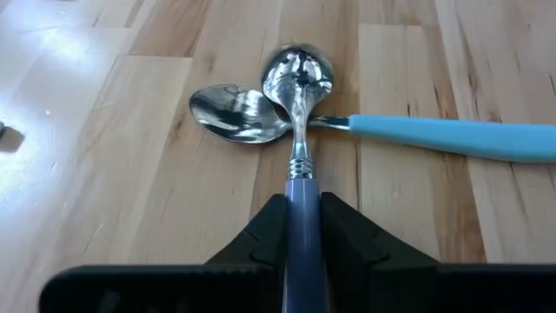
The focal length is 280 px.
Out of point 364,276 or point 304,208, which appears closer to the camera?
point 364,276

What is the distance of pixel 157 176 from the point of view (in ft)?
0.347

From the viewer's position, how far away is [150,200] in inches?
4.02

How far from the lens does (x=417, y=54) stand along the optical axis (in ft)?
0.399

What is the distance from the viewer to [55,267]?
0.311ft

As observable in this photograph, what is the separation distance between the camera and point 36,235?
9.9cm

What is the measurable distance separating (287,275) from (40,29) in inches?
6.58

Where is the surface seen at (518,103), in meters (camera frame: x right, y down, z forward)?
(0.094, -0.022, 0.110)

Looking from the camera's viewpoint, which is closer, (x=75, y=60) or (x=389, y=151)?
(x=389, y=151)

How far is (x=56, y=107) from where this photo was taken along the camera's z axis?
0.121 meters

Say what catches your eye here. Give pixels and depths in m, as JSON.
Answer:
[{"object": "purple handle", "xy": [301, 202], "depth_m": 0.092}, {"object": "purple-handled spoon", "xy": [298, 130], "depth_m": 0.103}, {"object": "light-blue-handled spoon", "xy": [236, 115], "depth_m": 0.110}]

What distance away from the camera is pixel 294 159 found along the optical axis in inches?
3.88

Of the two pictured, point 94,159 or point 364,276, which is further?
point 94,159

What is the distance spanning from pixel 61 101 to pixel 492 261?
0.176 metres

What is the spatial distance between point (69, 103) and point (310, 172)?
0.108 metres

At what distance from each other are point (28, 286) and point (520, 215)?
0.166m

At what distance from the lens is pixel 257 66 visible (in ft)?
0.404

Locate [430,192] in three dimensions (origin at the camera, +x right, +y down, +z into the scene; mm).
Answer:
(53, 12, 98)
